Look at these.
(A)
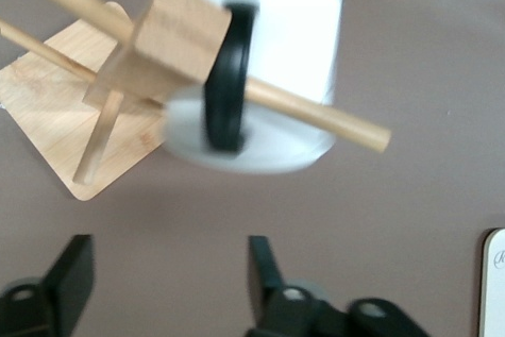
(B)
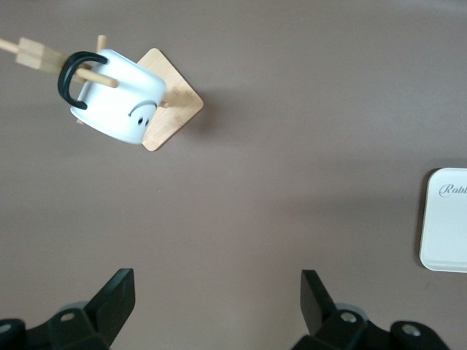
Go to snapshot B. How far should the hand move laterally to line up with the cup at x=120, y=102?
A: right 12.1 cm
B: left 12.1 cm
B: left 12.1 cm
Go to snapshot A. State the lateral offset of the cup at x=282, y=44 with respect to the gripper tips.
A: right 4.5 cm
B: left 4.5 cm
A: right 4.5 cm
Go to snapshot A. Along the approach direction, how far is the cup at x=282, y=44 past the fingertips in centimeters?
1.0 cm
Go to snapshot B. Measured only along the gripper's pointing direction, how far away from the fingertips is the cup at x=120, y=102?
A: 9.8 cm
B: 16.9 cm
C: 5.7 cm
B: 16.9 cm
